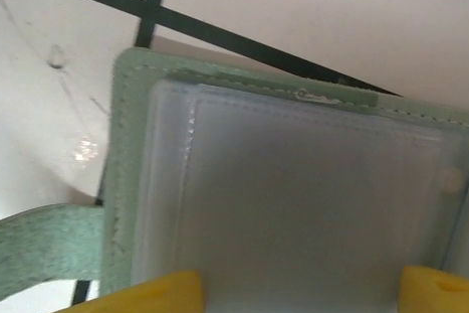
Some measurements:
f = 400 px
Left or right: which way must the jaws travel to line up with the strap? Going by the photo, left.
In the wrist image, what vertical offset does the strap have from the end effector's pointing axis? Should be 0.3 in up.
How far is the strap in front of your fingers, counting only the gripper's forward direction? 0.2 in.
